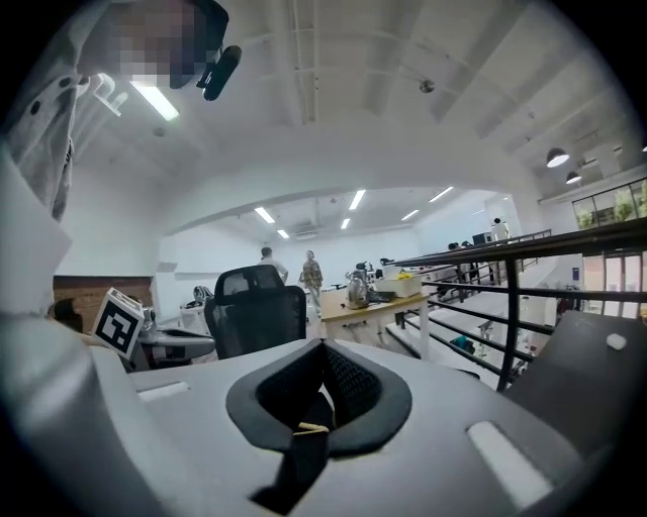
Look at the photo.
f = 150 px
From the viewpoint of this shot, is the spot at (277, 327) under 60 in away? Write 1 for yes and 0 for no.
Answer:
1
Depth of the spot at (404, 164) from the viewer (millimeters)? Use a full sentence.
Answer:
In camera coordinates, the spot at (404, 164) has a depth of 2042 mm.
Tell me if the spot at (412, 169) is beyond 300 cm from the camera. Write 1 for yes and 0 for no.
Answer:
0
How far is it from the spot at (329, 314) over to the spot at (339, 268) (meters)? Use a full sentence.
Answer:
The actual distance between the spot at (329, 314) and the spot at (339, 268) is close to 4.619 m.
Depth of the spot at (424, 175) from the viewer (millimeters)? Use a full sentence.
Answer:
The spot at (424, 175) lies at roughly 2062 mm from the camera.
